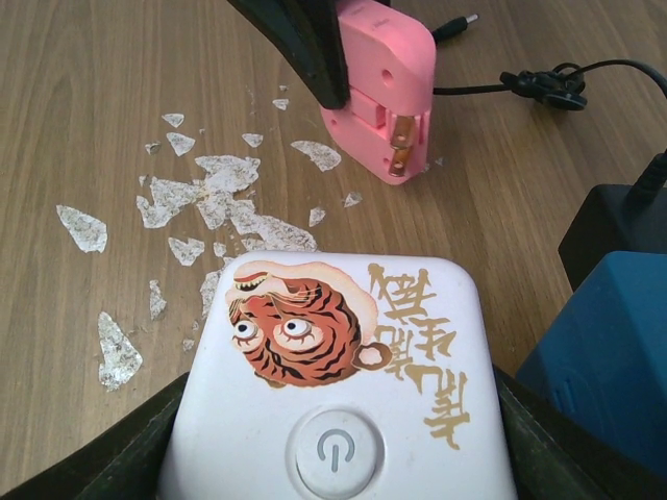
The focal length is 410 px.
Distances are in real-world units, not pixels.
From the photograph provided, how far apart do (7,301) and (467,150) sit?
0.228 m

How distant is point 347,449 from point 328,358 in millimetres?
16

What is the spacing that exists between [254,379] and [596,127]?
0.723 ft

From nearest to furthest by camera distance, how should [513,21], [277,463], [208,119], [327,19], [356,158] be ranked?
[277,463] → [327,19] → [356,158] → [208,119] → [513,21]

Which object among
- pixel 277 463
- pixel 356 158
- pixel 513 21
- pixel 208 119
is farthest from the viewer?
pixel 513 21

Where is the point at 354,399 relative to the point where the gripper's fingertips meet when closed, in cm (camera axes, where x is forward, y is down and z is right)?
(-2.5, -0.7, 0.3)

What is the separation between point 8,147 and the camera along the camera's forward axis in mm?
215

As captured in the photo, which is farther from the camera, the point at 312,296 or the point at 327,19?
the point at 327,19

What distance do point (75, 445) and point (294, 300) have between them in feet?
0.447

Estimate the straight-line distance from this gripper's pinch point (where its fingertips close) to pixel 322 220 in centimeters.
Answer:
10.8

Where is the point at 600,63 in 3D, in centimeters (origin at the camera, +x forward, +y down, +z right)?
(22.1, -10.4, 14.6)

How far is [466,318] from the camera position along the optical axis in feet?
0.262

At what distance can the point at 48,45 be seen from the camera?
0.802 ft

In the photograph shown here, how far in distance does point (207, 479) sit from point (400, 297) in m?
0.047

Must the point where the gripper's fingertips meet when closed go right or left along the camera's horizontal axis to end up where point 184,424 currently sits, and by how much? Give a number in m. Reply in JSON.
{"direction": "left", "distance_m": 0.026}

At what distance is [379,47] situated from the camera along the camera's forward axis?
0.131 metres

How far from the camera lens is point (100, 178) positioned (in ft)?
0.674

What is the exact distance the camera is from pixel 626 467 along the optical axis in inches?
2.08

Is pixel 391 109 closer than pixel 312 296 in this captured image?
No

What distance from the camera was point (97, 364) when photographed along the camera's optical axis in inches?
6.67

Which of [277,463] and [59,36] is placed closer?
[277,463]

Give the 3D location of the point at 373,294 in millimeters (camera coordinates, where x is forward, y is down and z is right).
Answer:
(83, 9, 8)

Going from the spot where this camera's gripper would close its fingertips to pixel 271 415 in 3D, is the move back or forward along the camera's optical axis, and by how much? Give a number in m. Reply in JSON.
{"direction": "back", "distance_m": 0.026}

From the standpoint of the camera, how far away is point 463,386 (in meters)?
0.072

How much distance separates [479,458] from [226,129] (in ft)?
0.645

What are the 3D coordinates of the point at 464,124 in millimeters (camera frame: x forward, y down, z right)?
(212, -66, 67)

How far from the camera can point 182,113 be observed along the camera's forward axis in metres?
0.221
